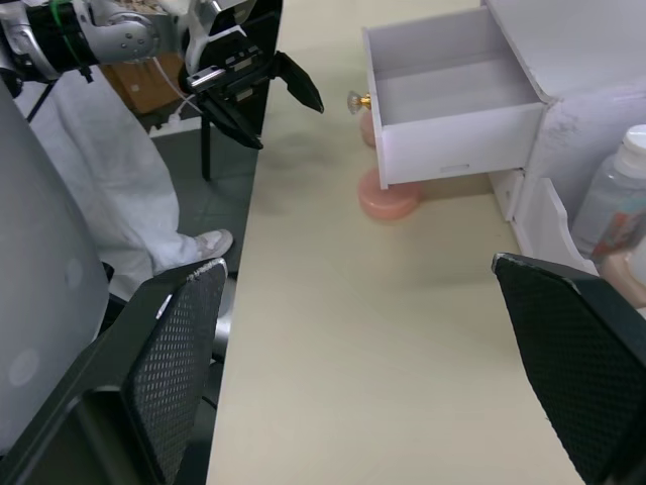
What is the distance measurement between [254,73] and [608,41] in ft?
0.86

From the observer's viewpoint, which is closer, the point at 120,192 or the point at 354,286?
the point at 354,286

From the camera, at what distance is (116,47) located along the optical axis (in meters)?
0.35

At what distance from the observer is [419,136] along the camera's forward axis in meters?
0.24

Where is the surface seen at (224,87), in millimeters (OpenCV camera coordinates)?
(-87, -131, 342)

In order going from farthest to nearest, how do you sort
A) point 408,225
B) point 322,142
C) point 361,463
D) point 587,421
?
1. point 322,142
2. point 408,225
3. point 361,463
4. point 587,421

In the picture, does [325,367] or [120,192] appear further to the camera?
[120,192]

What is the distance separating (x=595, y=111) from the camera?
214 mm

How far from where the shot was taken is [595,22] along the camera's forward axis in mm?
261

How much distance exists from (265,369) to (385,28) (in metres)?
0.28

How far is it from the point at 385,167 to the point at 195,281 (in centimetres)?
18.8

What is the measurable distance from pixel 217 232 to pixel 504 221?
3.614ft

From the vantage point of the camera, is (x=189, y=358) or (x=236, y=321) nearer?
(x=189, y=358)

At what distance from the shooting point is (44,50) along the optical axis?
1.106ft

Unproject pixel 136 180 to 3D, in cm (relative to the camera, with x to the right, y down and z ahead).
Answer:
(-45.2, -14.0, 94.7)

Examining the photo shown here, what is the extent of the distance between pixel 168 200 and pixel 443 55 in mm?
915

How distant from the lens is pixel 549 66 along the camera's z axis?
0.24m

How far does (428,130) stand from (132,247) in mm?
962

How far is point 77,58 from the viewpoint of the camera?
349mm

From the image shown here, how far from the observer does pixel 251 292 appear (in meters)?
0.31

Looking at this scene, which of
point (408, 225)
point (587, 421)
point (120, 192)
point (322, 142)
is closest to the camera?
point (587, 421)

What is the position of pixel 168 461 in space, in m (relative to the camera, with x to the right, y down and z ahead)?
(-0.026, 0.037, 0.066)

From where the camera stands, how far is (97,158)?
84.0 centimetres
